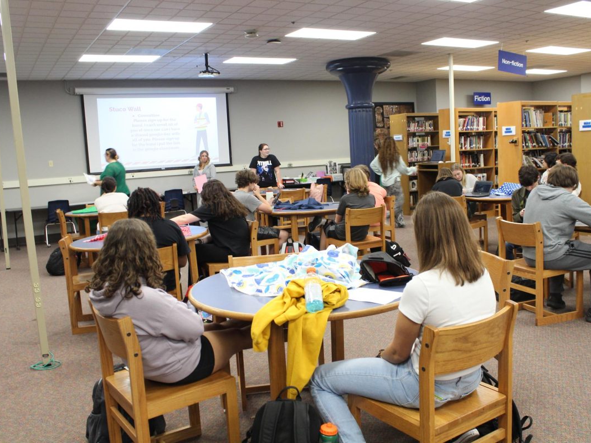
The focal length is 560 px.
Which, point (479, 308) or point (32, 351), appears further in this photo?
point (32, 351)

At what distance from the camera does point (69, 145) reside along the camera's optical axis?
10.2 meters

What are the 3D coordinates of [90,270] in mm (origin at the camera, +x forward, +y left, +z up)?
(5518, 1991, -475)

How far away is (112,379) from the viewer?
96.1 inches

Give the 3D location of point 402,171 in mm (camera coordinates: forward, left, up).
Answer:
(9237, -1757, 815)

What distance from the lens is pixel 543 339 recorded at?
386 cm

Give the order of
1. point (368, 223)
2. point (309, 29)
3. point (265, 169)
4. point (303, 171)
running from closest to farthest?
point (368, 223) → point (309, 29) → point (265, 169) → point (303, 171)

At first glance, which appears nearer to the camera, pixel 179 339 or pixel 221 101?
pixel 179 339

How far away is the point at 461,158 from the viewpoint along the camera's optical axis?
37.0 feet

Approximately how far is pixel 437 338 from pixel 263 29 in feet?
19.7

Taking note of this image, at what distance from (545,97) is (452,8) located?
960 cm

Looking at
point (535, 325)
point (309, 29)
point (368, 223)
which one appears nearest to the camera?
point (535, 325)

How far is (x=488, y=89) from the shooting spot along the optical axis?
14215mm

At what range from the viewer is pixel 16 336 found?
182 inches

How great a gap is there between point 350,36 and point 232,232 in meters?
4.21

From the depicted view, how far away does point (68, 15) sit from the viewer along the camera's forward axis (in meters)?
5.82

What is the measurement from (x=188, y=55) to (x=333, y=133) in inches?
191

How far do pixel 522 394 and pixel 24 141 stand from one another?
31.5ft

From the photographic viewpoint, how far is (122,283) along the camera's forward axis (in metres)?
2.22

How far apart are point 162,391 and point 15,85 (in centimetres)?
246

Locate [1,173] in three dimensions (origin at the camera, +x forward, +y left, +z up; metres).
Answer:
(7.24, 3.73, 0.61)

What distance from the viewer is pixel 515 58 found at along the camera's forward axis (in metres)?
8.21

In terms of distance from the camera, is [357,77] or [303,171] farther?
[303,171]
